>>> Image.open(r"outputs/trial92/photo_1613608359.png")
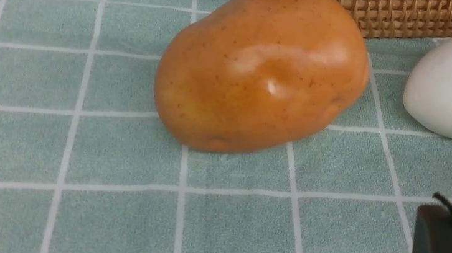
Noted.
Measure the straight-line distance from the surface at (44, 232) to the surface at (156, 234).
~0.040 m

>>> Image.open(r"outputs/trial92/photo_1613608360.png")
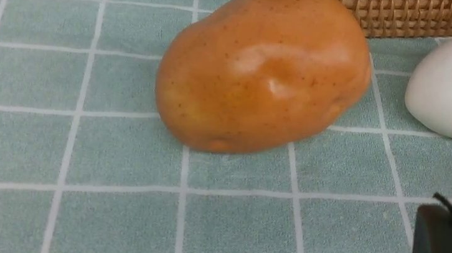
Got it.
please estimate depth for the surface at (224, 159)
The depth is 0.252 m.

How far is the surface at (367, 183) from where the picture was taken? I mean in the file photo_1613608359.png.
The camera is 0.252 m from the surface at (367, 183).

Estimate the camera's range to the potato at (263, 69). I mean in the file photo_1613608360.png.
Around 0.215 m.

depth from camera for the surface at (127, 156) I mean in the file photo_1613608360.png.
The depth is 0.247 m.

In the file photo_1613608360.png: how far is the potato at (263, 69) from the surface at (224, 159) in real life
It's about 0.054 m.

